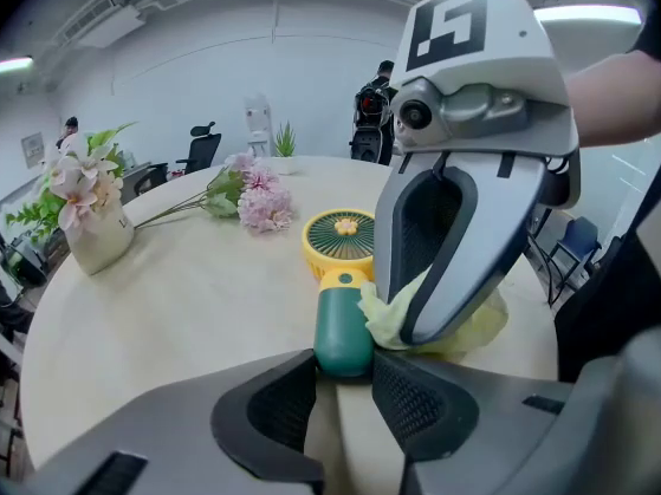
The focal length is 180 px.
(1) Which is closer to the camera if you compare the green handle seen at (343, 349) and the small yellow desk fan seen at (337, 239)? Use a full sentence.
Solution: Of the green handle seen at (343, 349) and the small yellow desk fan seen at (337, 239), the lower depth value goes to the green handle.
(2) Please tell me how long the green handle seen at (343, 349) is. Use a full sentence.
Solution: The longest visible dimension of the green handle seen at (343, 349) is 4.7 centimeters.
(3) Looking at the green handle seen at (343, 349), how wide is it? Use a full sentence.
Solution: In reality, the green handle seen at (343, 349) is 2.7 centimeters wide.
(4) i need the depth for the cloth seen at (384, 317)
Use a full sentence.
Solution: The cloth seen at (384, 317) lies at roughly 10.2 centimeters from the camera.
